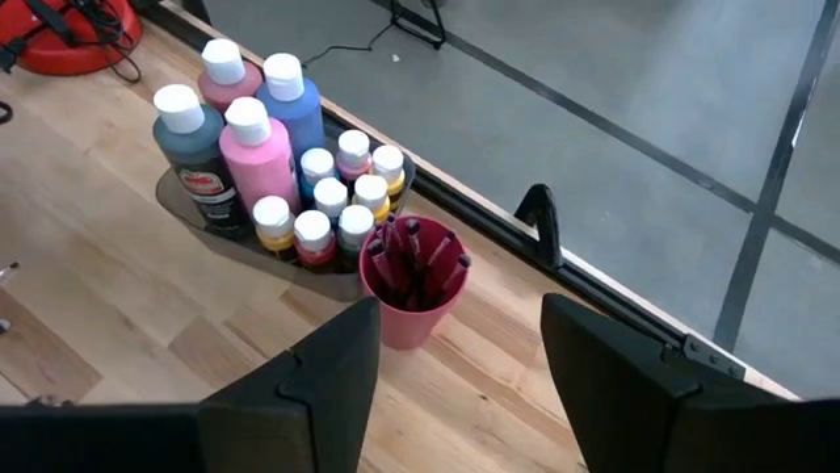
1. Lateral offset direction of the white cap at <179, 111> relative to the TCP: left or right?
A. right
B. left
B.
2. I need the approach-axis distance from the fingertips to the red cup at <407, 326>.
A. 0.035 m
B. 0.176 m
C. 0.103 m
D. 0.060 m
B.
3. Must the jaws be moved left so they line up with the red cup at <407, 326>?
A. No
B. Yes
B.
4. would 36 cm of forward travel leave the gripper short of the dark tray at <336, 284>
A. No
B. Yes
A.
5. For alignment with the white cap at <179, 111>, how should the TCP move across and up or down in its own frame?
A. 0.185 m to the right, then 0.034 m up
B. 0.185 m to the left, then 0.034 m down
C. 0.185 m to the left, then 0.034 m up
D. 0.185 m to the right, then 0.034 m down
C.
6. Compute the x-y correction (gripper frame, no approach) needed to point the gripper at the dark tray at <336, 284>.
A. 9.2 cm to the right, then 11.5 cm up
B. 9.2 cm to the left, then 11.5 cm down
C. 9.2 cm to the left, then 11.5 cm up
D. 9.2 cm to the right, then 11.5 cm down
B.
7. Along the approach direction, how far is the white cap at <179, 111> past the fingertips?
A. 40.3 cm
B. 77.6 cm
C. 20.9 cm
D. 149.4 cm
C.
